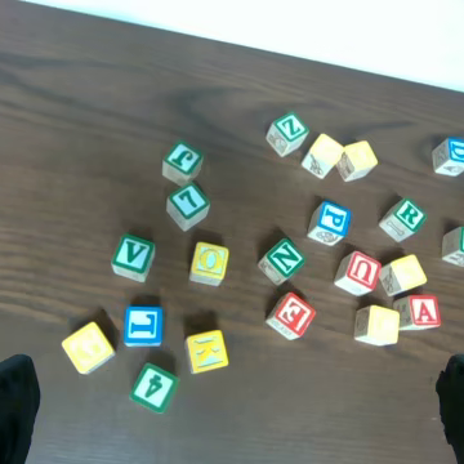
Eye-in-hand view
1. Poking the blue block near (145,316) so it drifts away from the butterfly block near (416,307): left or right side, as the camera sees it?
right
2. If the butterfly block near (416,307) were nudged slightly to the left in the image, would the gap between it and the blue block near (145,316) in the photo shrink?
yes
